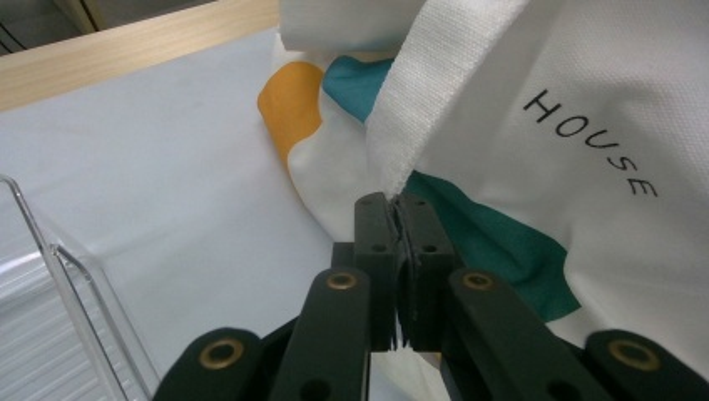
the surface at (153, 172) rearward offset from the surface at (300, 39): 59 mm
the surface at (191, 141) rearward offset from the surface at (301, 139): 43 mm
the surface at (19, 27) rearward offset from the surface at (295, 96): 954 mm
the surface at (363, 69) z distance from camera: 188 mm
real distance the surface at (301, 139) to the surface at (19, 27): 1533 mm
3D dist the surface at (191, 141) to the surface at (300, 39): 126 mm
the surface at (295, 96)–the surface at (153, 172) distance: 112 mm
